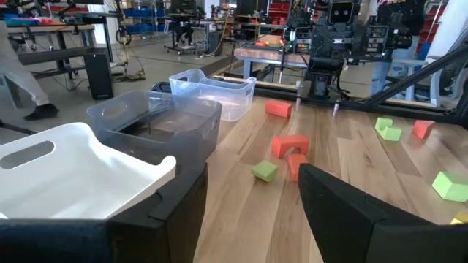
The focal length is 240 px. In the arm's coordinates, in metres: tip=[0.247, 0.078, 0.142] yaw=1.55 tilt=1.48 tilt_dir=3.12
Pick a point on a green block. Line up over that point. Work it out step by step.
Green block: pixel (450, 183)
Where the gripper would land: below the picture
Offset right in the picture ~ 0.311 m
Offset up in the picture ~ 0.190 m
Picture right, in the arm's axes = (cos(yaw), sin(yaw)) = (cos(1.55), sin(1.55)) = (0.021, 1.000)
Picture up, in the arm's axes = (-sin(yaw), cos(yaw)) = (-1.000, 0.021)
Move = offset right * picture right + offset up * picture up = 0.311 * (0.021, 1.000) + 0.190 * (-1.000, 0.021) = (-0.183, 0.315) m
Goal = tip + move = (0.247, 0.078) + (-0.183, 0.315) = (0.064, 0.393) m
Distance to move = sqrt((-0.183)**2 + 0.315**2) = 0.364 m
Lined up already (within 0.02 m)? 0.364 >= 0.02, so no
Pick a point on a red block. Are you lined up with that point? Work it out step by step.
Red block: pixel (287, 142)
Where the gripper would land: below the picture
Offset right in the picture ~ 0.087 m
Offset up in the picture ~ 0.291 m
Picture right, in the arm's axes = (cos(yaw), sin(yaw)) = (cos(1.55), sin(1.55)) = (0.021, 1.000)
Picture up, in the arm's axes = (-sin(yaw), cos(yaw)) = (-1.000, 0.021)
Move = offset right * picture right + offset up * picture up = 0.087 * (0.021, 1.000) + 0.291 * (-1.000, 0.021) = (-0.289, 0.093) m
Goal = tip + move = (0.247, 0.078) + (-0.289, 0.093) = (-0.042, 0.171) m
Distance to move = sqrt((-0.289)**2 + 0.093**2) = 0.304 m
Lined up (within 0.02 m)? 0.304 >= 0.02, so no
